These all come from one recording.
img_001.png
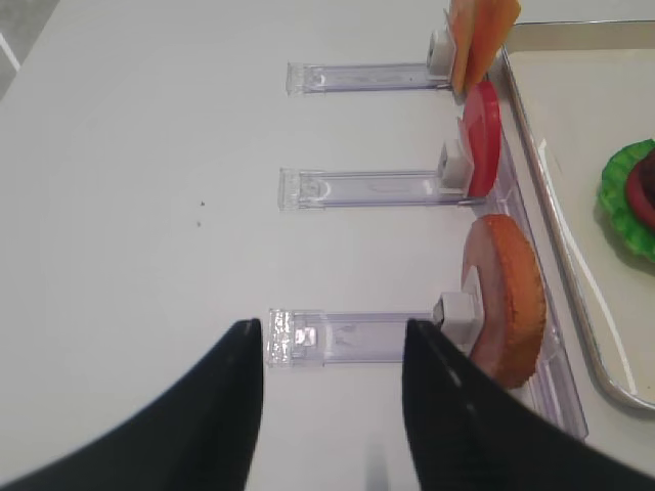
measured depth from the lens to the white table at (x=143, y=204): 40.4 cm
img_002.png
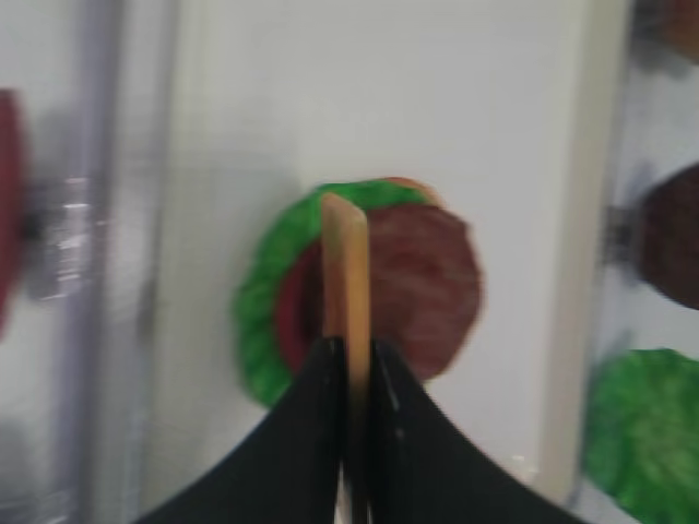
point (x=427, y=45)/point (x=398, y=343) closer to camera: Point (x=398, y=343)
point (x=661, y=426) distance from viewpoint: 31.5 cm
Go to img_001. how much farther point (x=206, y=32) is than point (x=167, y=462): 48.0 cm
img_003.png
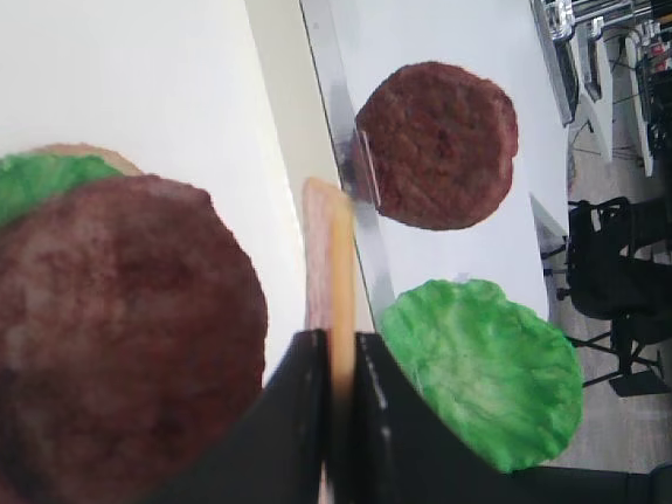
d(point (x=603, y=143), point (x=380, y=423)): 169.2 cm
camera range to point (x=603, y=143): 157.7 cm
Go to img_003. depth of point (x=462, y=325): 31.0 cm
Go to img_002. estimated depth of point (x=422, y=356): 23.9 cm
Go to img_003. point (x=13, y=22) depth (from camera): 17.1 cm
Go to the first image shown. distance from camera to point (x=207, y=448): 7.2 cm
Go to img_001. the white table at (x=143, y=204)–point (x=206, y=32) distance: 23.6 cm
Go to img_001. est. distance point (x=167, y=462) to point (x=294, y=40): 51.5 cm
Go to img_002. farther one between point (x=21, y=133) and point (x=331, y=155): Point (x=331, y=155)
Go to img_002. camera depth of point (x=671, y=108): 36.9 cm
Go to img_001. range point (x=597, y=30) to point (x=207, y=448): 54.2 cm
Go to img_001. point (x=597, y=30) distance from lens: 48.6 cm
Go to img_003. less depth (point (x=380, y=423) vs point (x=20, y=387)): Point (x=380, y=423)
